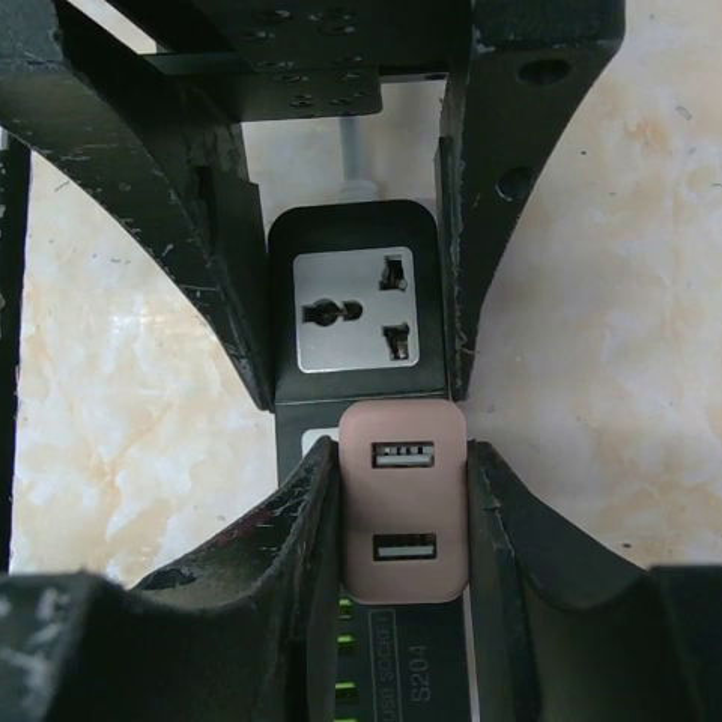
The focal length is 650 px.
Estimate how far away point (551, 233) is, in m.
0.215
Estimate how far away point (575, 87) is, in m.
0.100
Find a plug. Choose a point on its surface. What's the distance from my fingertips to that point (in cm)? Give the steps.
Where the fingertips would meet: at (414, 455), depth ≈ 14.9 cm
Plug: at (402, 504), depth ≈ 12.7 cm
Forward = object depth - fingertip depth = 12.7 - 14.9 = -2.2 cm
Right of the fingertips ≈ -0.2 cm
Down from the fingertips ≈ 0.7 cm
Distance = √(forward² + right² + down²) = √((-2.2)² + (-0.2)² + 0.7²) = 2.3 cm
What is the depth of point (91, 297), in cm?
21.5
